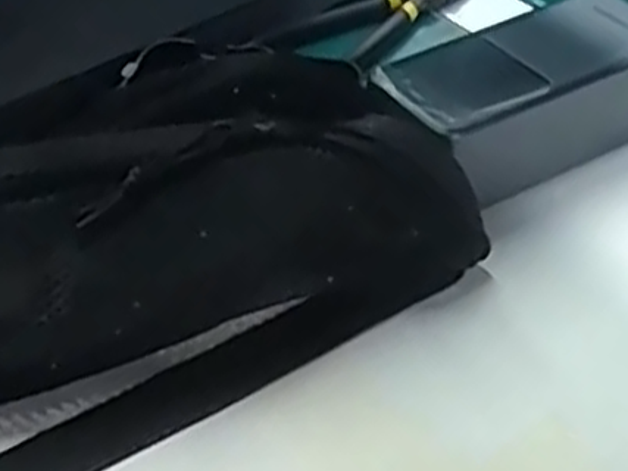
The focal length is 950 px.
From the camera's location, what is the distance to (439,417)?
1.086 ft

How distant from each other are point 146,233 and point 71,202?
3.1 cm

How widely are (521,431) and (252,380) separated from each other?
94mm

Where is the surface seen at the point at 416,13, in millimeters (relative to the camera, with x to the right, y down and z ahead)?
(54, -116, 503)

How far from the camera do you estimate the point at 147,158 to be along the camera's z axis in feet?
1.160

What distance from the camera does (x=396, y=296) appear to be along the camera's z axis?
37.2 cm

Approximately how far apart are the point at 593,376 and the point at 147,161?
17.8cm

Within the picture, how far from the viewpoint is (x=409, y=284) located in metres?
0.372

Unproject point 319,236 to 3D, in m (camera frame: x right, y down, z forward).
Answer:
(0.002, 0.000, 0.357)

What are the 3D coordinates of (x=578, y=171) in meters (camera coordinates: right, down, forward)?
(0.111, -0.027, 0.412)

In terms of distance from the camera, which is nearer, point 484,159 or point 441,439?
point 441,439

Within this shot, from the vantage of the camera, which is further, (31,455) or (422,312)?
(422,312)

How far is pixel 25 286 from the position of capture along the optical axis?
1.099 feet

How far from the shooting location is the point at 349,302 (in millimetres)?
370

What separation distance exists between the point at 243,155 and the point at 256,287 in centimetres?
4.9

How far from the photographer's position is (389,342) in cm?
35.5

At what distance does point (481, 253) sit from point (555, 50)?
89 mm

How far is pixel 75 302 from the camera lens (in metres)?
0.339

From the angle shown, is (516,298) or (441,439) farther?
(516,298)

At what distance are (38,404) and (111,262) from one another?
0.057 metres

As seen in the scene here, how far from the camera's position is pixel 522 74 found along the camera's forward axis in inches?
14.93
